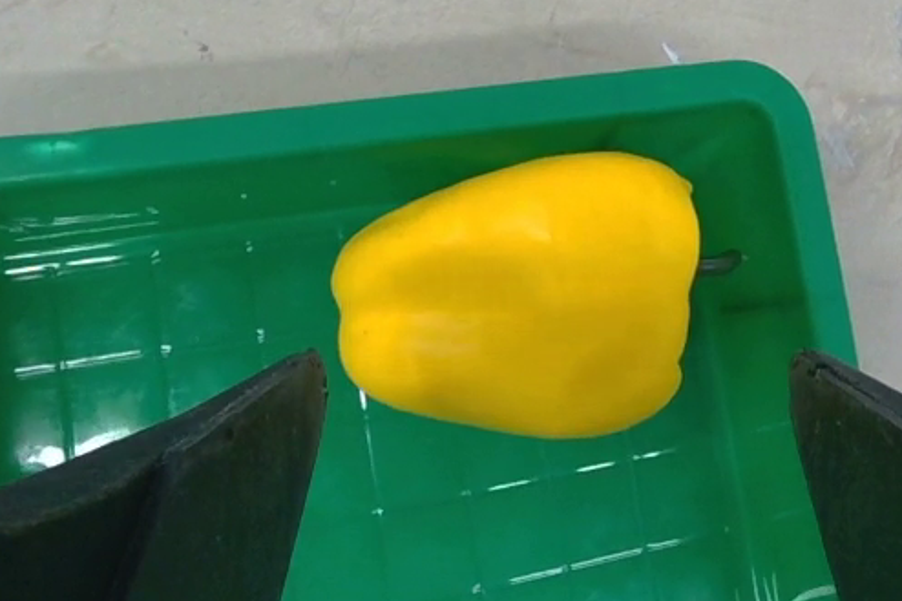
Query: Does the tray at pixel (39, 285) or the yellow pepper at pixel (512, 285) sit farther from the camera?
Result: the tray
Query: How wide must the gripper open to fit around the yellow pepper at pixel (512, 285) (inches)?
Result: 3.2 in
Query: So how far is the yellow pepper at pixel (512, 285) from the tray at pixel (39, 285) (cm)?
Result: 13.7 cm
